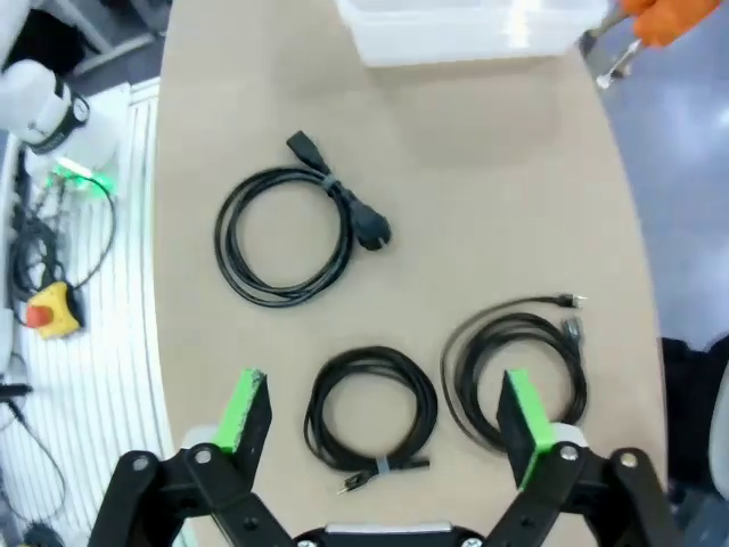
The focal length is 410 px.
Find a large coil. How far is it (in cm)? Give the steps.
Pixel: (286, 233)
Edge pixels: (231, 286), (343, 186)
Size in pixels = √((343 - 231)² + (286 - 186)²) = 150 px
Actual size ≈ 16.3 cm
Depth = focal length · actual size / size in pixels = 410 · 16.3 / 150 = 44.6 cm
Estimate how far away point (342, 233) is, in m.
0.434
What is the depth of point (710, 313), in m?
1.282
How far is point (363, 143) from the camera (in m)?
0.459
